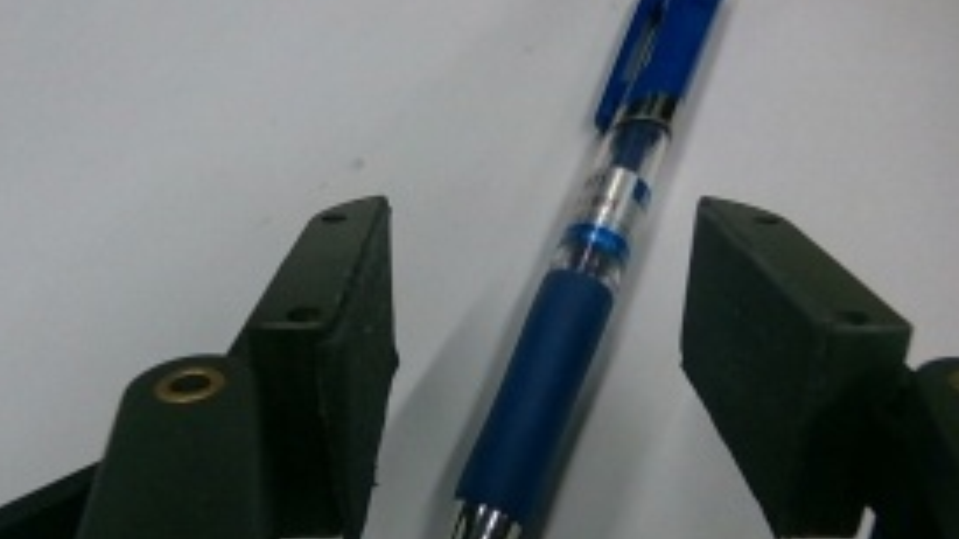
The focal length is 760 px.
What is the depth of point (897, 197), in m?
0.141
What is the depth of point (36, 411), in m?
0.114
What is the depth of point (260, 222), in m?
0.132
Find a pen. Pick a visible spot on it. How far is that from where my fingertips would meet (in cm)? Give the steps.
Where the fingertips would meet: pixel (519, 262), depth: about 10.8 cm
Pen: pixel (509, 463), depth: about 10.3 cm
Ahead = object depth - fingertip depth = 10.3 - 10.8 = -0.5 cm
Right of the fingertips: about -0.2 cm
Down from the fingertips: about 2.7 cm
Straight-line distance = sqrt(ahead^2 + right^2 + down^2) = sqrt((-0.5)^2 + (-0.2)^2 + 2.7^2) = 2.8 cm
